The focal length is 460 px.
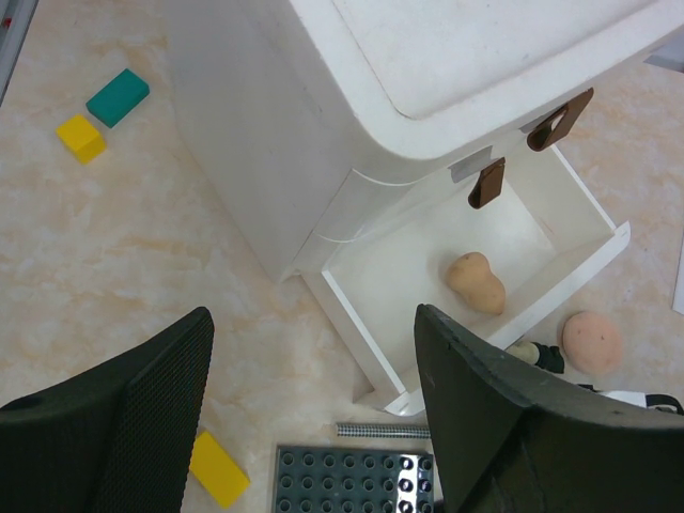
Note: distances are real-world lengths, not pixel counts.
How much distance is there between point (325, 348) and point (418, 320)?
251 millimetres

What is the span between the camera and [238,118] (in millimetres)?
261

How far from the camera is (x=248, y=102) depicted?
0.785ft

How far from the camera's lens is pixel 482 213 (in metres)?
0.45

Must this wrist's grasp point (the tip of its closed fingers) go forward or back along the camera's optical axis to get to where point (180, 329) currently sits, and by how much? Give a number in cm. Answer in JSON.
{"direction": "back", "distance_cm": 3.1}

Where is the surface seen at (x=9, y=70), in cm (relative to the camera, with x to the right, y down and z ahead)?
(-29.5, -16.5, 38.7)

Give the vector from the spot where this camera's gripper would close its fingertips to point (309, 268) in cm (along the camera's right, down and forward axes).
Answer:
(-1.4, -1.1, 18.0)

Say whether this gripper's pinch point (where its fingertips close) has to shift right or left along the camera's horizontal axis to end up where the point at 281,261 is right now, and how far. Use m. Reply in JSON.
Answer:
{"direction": "left", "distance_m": 0.035}

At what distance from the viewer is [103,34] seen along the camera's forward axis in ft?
1.33

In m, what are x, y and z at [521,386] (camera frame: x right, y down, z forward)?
(0.032, 0.023, 0.085)

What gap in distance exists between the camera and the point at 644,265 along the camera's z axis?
496mm

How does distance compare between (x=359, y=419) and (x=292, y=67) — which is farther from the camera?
(x=359, y=419)

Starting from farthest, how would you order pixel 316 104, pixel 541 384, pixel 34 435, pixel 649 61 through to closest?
1. pixel 649 61
2. pixel 316 104
3. pixel 541 384
4. pixel 34 435

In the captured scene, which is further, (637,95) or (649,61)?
(649,61)

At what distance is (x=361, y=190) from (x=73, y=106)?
32.5 cm

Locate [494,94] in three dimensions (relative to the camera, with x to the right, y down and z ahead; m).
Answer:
(0.056, -0.060, 0.175)

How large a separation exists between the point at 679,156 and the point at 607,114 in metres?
0.10

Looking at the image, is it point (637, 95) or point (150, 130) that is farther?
point (637, 95)

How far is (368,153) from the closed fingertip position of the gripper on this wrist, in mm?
60

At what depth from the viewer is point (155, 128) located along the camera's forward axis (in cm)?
39.7

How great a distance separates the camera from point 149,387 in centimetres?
8.8

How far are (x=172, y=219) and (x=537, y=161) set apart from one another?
0.33m

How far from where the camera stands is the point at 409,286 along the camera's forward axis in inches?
16.22

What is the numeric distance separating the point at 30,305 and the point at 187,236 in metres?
0.13

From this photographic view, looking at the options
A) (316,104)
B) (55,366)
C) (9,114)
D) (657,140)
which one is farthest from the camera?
(657,140)

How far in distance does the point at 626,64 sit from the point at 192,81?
244 mm

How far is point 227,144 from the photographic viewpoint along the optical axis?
0.30 metres
